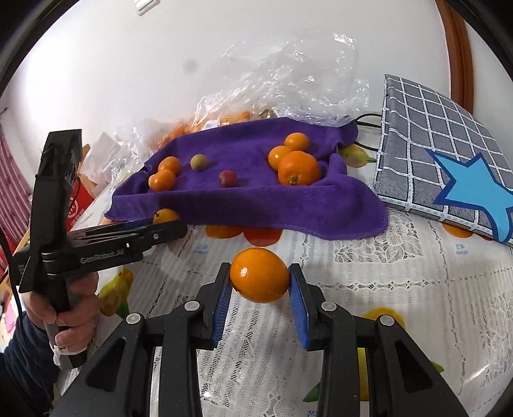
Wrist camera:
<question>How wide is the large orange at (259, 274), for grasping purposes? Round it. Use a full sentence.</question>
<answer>The real width of the large orange at (259, 274) is roughly 3 centimeters.</answer>
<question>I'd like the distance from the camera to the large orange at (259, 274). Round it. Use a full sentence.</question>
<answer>The large orange at (259, 274) appears at a camera distance of 10 centimeters.</answer>
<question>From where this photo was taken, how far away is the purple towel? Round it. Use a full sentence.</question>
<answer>The purple towel is at a depth of 14 centimeters.</answer>
